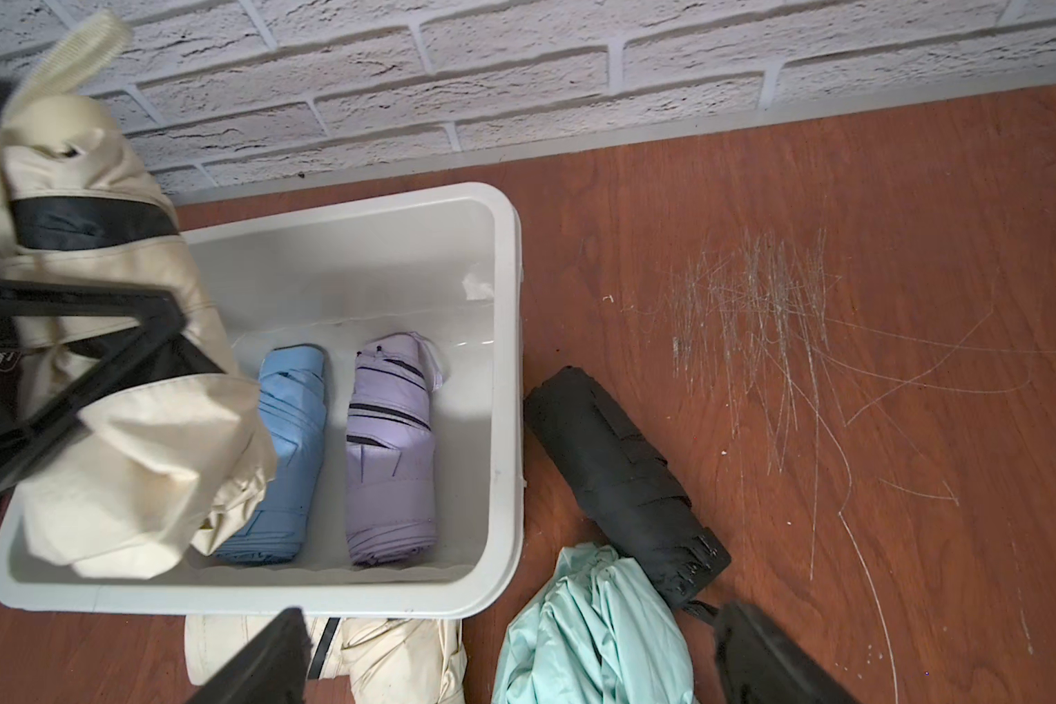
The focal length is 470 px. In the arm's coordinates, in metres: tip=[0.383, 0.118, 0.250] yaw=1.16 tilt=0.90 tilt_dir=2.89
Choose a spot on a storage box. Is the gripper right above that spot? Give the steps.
Storage box: at (337, 275)
Going straight down, the gripper lands at: (583, 609)
Error right in the image ≈ -0.162 m
Error up in the image ≈ 0.200 m
Image right, in the arm's axes = (cos(yaw), sin(yaw)) = (cos(1.16), sin(1.16)) = (0.399, 0.917)
Image up, in the arm's axes = (-sin(yaw), cos(yaw)) = (-0.917, 0.399)
Move = error right · image right + error up · image up = -0.162 · (0.399, 0.917) + 0.200 · (-0.917, 0.399) = (-0.248, -0.069) m
Goal = tip + move = (0.383, 0.118) + (-0.248, -0.069) = (0.135, 0.049) m
Distance to move = √((-0.248)² + (-0.069)²) = 0.257 m
Lined up (within 0.02 m)? 0.257 ≥ 0.02, so no
